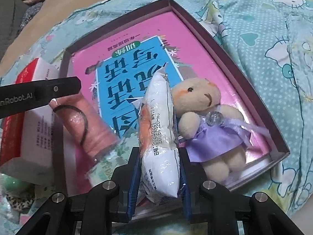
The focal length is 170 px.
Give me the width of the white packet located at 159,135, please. 0.025 meters
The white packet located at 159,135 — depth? Estimated at 0.104 meters.
